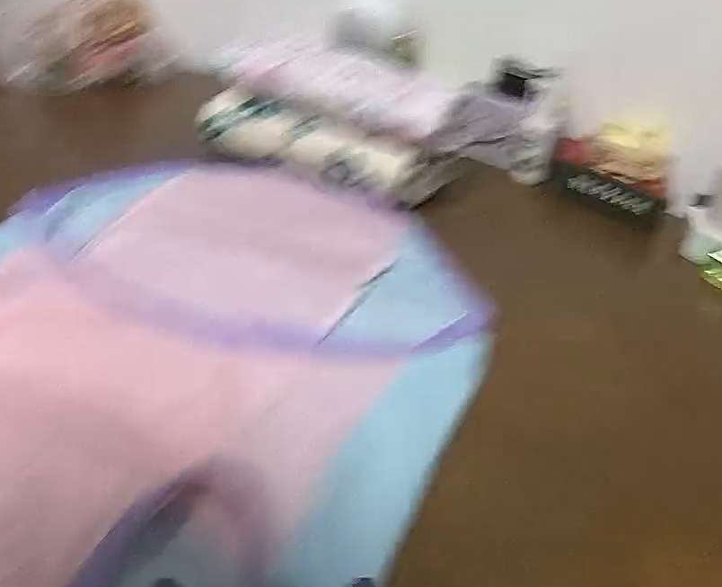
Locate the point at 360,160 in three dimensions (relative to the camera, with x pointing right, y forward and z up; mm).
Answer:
(1, 475, 97)

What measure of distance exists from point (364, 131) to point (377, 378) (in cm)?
20.3

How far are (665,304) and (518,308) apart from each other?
5.58 inches

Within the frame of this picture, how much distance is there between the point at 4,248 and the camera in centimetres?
38.5

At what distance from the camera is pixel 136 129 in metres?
0.589

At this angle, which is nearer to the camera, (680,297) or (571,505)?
(571,505)

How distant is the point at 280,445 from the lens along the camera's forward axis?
285mm

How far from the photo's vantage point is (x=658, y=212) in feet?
1.891

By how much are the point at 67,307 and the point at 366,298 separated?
172 millimetres

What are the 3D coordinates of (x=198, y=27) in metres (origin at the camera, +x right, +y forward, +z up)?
(-0.191, 0.778, 0.344)

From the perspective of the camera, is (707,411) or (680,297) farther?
(680,297)

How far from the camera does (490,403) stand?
338 millimetres

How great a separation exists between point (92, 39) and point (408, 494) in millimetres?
615

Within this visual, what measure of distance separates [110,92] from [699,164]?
0.635 meters

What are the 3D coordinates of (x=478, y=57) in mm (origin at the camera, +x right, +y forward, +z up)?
(129, 678, 256)

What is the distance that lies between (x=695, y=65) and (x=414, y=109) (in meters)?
0.346

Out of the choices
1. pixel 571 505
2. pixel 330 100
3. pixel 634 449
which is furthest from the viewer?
pixel 330 100

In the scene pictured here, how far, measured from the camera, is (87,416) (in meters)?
0.275

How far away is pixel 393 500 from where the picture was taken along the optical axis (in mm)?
271

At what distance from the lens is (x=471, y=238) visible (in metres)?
0.491

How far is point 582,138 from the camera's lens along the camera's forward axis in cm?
64.3

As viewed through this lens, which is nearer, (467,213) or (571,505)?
(571,505)

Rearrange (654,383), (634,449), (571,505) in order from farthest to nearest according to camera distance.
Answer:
1. (654,383)
2. (634,449)
3. (571,505)
